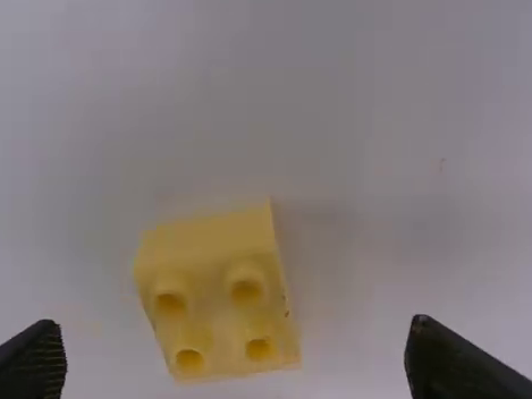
For the fingers to point right at the yellow block, the wrist-cam view says move up.
